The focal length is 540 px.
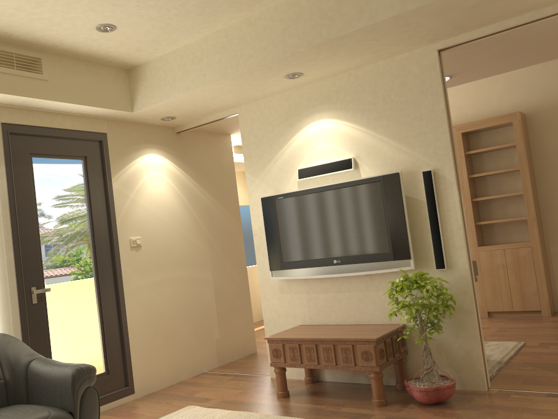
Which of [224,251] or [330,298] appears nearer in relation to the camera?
[330,298]

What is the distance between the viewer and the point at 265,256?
5.13 meters

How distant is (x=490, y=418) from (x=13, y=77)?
410cm

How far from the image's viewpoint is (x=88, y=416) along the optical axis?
11.1ft

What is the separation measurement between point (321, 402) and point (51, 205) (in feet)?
9.01

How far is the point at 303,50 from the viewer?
12.8ft

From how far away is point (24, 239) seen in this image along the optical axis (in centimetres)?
431

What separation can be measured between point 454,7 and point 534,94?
383cm

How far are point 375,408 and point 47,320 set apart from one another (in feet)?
8.76

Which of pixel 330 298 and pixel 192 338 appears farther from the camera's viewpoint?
pixel 192 338

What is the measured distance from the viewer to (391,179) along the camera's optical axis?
425 cm

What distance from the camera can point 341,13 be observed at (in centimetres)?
371

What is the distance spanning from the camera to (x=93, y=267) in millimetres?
4833

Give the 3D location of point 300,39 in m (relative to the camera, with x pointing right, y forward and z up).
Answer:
(0.15, 3.91, 1.22)

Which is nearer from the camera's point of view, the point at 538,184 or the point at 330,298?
the point at 330,298

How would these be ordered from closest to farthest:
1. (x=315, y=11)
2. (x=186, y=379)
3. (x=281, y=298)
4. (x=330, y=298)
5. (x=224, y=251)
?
(x=315, y=11) → (x=330, y=298) → (x=281, y=298) → (x=186, y=379) → (x=224, y=251)

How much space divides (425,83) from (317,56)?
861 millimetres

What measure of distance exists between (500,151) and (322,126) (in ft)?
10.9

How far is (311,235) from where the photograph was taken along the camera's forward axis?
15.4ft

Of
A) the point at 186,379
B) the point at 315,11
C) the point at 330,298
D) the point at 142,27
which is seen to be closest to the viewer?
the point at 315,11

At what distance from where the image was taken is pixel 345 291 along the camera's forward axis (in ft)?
15.2

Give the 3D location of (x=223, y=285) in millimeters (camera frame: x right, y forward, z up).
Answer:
(-625, 6104, -855)

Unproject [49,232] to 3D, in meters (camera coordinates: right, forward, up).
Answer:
(-1.93, 4.54, -0.20)
